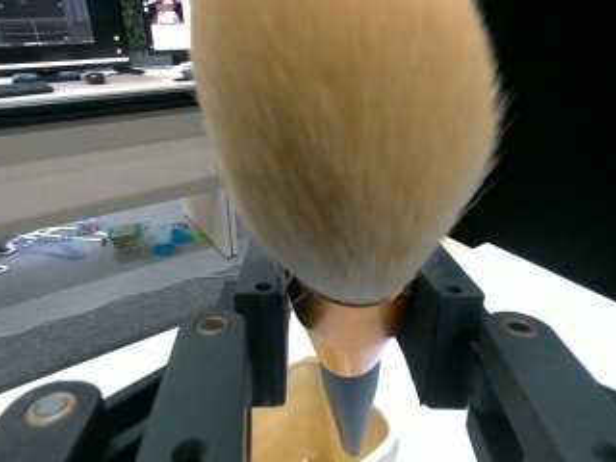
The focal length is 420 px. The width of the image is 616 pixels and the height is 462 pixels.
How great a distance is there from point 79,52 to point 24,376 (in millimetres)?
1115

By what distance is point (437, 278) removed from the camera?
80 mm

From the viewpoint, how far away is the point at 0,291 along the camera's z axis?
1.527 meters

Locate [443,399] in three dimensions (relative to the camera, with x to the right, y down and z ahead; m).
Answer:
(0.026, 0.033, 0.081)

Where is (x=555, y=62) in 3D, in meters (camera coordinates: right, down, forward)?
(0.518, -0.353, 0.871)

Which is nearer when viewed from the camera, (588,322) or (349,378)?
(349,378)

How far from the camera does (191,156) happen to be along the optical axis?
1529 mm

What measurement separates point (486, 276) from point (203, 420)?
21.13 inches

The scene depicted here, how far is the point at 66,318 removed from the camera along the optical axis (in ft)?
4.632

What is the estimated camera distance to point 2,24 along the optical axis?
1.354m

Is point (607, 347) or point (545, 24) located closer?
point (607, 347)

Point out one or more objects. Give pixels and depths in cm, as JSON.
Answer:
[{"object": "copper ferrule", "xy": [347, 333], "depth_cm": 8.4}, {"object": "cup", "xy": [299, 434], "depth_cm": 27.4}]

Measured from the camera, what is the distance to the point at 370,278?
7.0 cm

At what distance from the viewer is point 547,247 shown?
97.5 cm

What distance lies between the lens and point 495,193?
1076 millimetres

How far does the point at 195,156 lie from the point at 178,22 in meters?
0.530

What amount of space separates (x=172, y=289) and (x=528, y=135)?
4.180ft

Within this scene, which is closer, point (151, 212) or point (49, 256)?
point (49, 256)
